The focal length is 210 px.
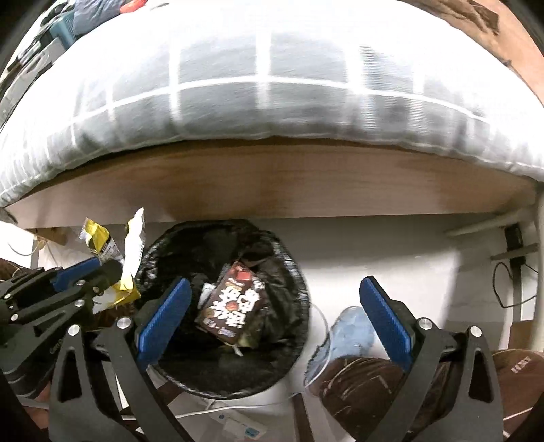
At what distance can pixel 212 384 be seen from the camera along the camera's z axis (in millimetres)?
221

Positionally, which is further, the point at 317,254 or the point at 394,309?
the point at 317,254

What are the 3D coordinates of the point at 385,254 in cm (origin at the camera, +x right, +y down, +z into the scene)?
(31.2, 9.4, 54.1)

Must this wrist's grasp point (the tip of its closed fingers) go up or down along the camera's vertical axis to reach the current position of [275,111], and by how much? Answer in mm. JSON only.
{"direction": "up", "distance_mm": 95}

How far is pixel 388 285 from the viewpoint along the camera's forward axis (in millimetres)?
514

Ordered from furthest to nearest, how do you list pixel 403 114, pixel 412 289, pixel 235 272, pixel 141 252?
pixel 412 289
pixel 235 272
pixel 141 252
pixel 403 114

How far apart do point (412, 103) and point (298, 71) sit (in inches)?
2.91

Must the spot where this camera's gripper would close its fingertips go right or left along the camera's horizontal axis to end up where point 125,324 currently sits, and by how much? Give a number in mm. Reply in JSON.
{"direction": "left", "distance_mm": 62}

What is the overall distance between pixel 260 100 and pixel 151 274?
30.3cm

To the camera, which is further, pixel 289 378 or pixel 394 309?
pixel 289 378

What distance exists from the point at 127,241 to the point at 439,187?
0.359 metres

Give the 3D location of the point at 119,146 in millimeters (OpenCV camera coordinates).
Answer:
(-113, -54, 111)

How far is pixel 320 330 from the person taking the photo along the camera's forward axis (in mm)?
480

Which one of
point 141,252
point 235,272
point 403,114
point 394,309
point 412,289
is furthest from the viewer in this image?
point 412,289

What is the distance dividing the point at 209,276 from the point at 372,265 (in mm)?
425

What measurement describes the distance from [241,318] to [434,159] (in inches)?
16.04

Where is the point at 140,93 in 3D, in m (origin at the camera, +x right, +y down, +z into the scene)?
(-0.079, -0.074, 0.085)

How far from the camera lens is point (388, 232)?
0.560m

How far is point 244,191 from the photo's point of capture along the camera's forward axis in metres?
0.227

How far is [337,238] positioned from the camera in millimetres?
558

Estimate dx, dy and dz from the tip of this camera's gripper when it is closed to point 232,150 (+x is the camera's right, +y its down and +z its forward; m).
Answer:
(-0.036, -0.093, 0.028)

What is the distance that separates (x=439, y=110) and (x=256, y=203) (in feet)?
0.713

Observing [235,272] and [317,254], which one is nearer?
[235,272]

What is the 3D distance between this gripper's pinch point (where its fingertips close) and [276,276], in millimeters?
197

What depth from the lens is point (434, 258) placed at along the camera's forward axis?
53.3 cm

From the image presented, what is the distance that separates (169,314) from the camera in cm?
8.2

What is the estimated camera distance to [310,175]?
198 millimetres
